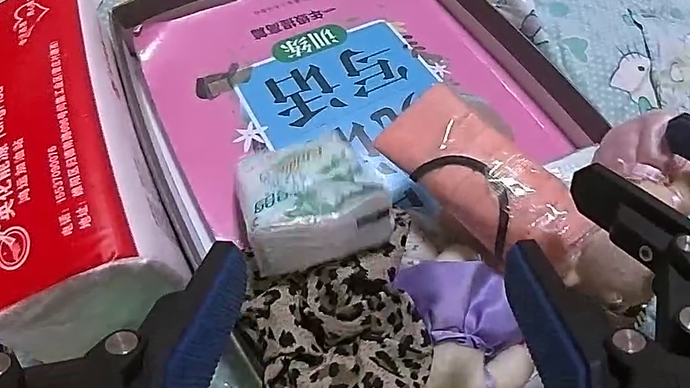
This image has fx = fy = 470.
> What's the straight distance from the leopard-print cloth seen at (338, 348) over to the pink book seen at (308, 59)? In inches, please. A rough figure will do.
Approximately 7in.
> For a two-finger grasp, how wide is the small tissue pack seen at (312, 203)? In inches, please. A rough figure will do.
Around 2in, I'd say.
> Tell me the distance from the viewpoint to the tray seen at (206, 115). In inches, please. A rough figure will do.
I'd estimate 10in.
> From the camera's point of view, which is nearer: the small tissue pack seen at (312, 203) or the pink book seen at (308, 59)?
Looks like the small tissue pack.
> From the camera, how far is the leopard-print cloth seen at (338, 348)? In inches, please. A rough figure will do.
The leopard-print cloth seen at (338, 348) sits about 6in away.
